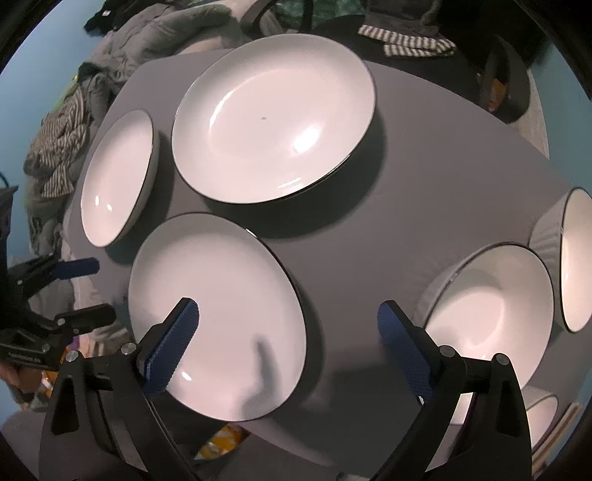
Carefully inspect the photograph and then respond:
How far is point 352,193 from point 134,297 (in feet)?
0.700

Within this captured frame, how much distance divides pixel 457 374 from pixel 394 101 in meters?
0.200

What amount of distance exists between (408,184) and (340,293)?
97 millimetres

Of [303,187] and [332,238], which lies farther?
[332,238]

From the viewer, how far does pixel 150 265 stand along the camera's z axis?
0.595 feet

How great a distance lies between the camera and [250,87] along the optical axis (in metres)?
0.177

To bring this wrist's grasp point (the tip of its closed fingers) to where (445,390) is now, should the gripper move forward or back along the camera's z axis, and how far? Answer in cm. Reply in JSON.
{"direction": "back", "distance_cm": 8.3}

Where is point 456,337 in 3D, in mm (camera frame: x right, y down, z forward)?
(129, 74, 127)

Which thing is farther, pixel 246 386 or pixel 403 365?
pixel 246 386

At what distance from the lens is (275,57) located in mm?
162

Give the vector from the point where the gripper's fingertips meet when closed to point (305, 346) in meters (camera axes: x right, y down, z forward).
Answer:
(0.010, 0.029, 0.001)

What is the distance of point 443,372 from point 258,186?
14.9 centimetres

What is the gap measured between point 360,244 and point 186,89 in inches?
10.78

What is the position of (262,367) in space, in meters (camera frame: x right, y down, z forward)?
(-0.019, 0.098, 0.156)

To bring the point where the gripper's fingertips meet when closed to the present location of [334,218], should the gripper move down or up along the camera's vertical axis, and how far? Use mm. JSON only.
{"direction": "up", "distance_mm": 53}

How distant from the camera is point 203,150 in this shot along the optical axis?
7.03 inches

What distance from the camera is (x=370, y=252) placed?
15.7cm

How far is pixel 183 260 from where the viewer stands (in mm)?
182

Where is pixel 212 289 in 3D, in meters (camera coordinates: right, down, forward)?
(-0.062, 0.040, 0.178)

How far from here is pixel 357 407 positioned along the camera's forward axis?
5.80 inches

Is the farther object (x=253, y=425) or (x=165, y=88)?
(x=165, y=88)

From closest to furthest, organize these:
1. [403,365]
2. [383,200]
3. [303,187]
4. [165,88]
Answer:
1. [403,365]
2. [303,187]
3. [383,200]
4. [165,88]

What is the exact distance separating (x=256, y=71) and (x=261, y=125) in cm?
6.4

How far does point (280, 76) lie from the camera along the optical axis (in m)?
0.169

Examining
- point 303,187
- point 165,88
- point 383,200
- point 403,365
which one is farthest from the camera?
point 165,88

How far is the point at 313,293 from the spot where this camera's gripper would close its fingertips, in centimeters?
4.1

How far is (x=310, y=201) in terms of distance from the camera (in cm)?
17.1
